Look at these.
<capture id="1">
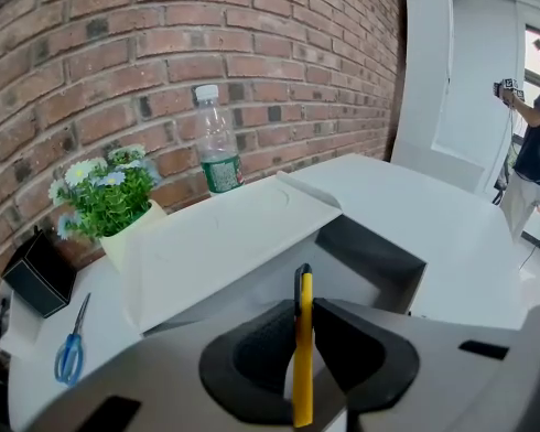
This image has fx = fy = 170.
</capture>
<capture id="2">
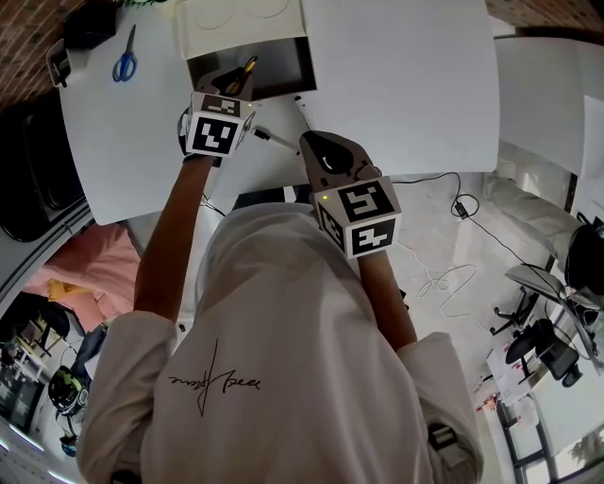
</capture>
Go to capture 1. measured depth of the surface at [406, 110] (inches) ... 28
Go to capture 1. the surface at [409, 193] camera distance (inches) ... 13
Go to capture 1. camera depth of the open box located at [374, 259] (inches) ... 7
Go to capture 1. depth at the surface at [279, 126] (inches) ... 17
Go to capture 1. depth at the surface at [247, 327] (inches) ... 3
